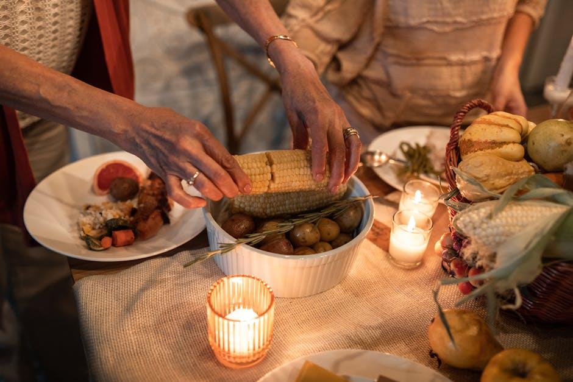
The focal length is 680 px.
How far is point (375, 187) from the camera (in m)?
1.119
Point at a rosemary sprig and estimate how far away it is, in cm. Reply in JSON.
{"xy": [283, 228], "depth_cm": 87.8}
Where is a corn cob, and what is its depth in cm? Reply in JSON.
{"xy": [501, 220], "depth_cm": 74.0}
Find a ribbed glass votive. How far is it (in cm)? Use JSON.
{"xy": [239, 320], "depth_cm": 75.9}
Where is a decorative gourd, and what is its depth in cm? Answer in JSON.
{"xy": [494, 153], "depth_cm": 85.2}
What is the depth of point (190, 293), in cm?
88.4
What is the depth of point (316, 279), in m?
0.869
